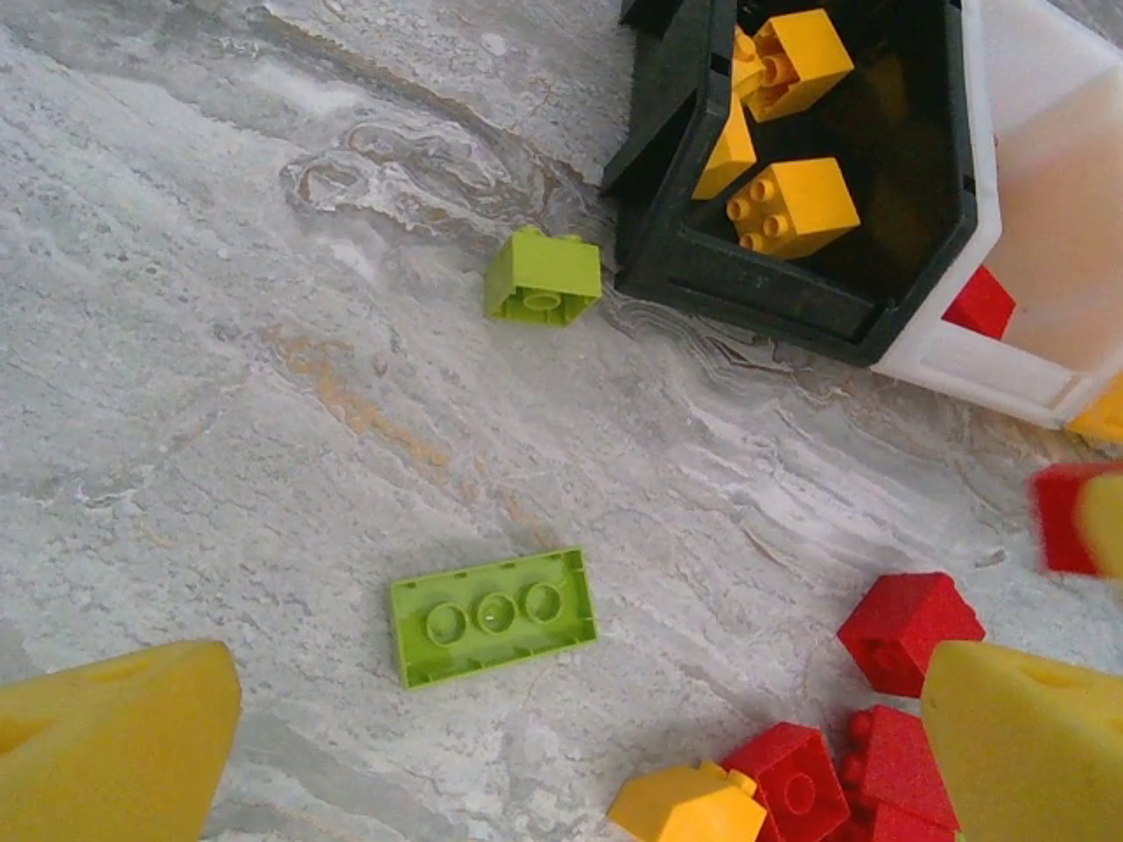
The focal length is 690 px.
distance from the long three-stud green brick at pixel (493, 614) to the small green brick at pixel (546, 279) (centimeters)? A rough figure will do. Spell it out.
eleven centimetres
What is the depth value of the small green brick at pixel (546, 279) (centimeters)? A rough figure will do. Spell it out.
twenty-three centimetres
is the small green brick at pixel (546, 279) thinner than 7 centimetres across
yes
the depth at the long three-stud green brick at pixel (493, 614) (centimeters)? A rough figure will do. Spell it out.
twenty-two centimetres
